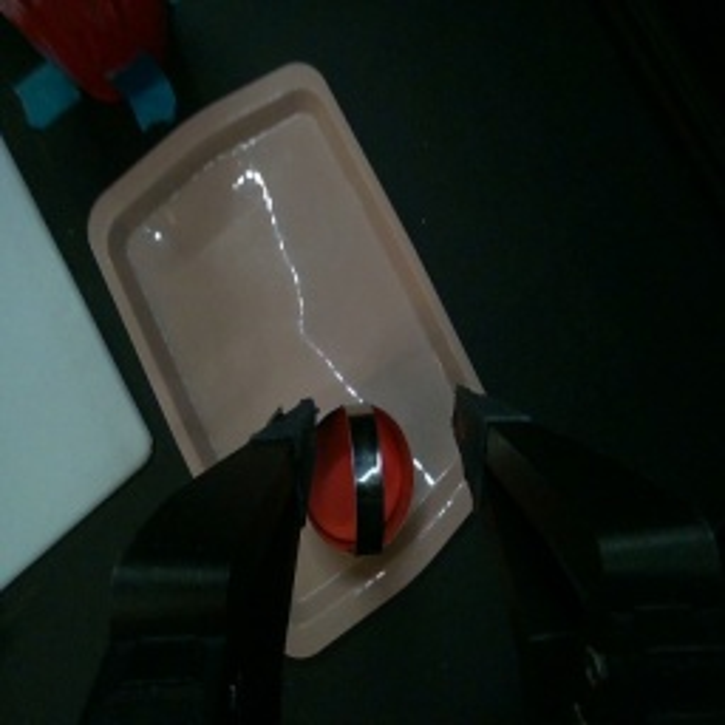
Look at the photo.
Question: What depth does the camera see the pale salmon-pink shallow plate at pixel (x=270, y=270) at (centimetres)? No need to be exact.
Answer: The camera is 25 centimetres from the pale salmon-pink shallow plate at pixel (x=270, y=270).

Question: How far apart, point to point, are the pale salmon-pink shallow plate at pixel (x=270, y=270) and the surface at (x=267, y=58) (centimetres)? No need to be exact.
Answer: Somewhere around 10 centimetres.

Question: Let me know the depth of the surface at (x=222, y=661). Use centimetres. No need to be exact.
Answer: 7 centimetres, roughly.

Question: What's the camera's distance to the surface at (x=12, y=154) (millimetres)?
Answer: About 246 millimetres.

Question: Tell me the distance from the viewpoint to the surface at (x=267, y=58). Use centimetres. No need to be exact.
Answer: 27 centimetres from the camera.

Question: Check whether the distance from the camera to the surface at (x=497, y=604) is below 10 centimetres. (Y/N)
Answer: N

